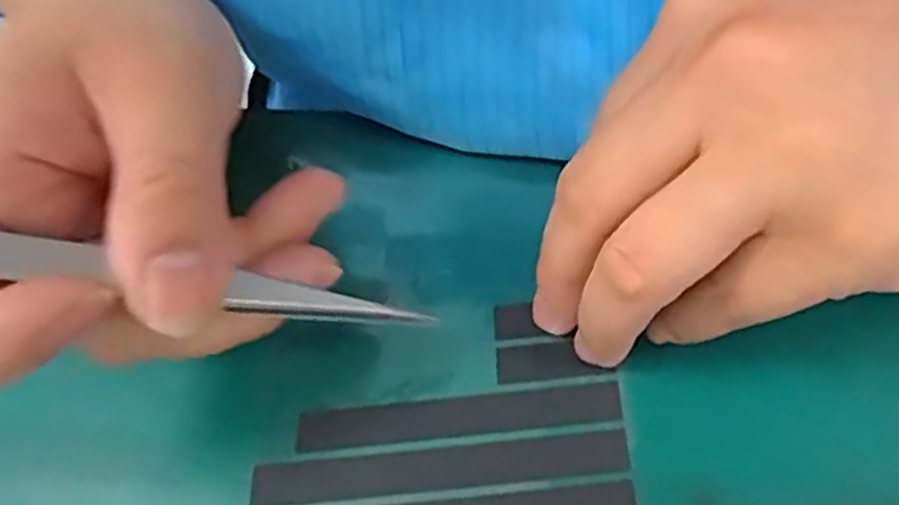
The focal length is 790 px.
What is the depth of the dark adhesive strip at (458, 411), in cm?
19.8
